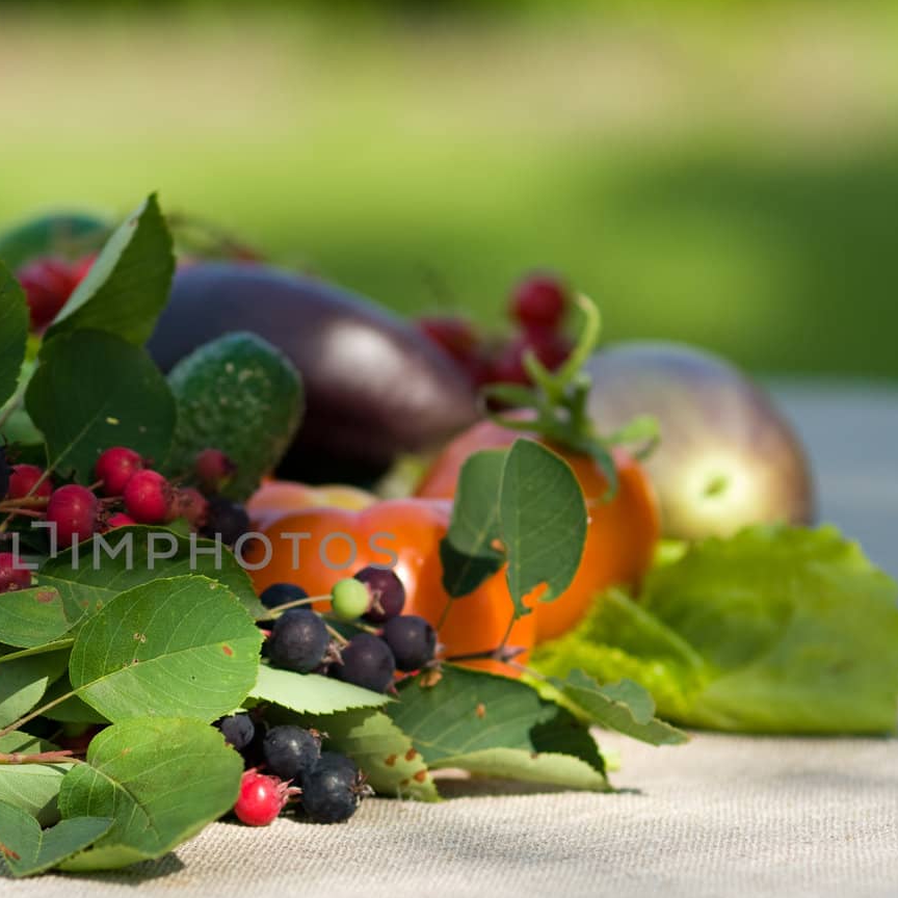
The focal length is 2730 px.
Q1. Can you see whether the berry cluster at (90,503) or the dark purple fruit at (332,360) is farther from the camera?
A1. the dark purple fruit

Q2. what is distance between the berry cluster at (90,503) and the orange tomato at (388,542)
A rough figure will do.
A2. 10 centimeters

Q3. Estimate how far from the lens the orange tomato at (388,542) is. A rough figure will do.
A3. 59 centimeters

